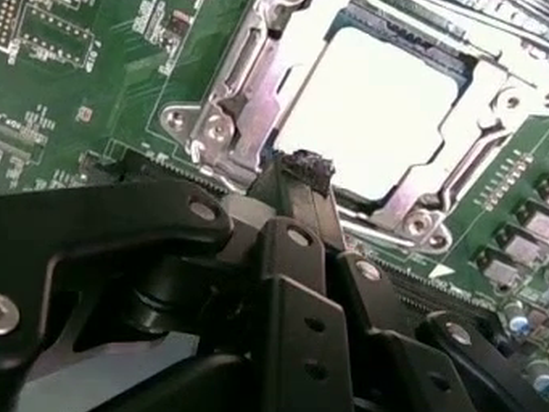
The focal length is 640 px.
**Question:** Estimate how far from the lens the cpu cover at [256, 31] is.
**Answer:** Maybe 17.2 cm.

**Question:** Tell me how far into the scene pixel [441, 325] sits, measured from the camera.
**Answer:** I'd estimate 12.0 cm.

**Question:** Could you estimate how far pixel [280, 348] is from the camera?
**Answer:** About 8.3 cm from the camera.

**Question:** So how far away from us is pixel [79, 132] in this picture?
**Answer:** I'd say 19.6 cm.

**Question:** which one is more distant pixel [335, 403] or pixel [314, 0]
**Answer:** Pixel [314, 0], by depth.

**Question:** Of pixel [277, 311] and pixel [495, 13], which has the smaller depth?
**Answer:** Pixel [277, 311], I think.

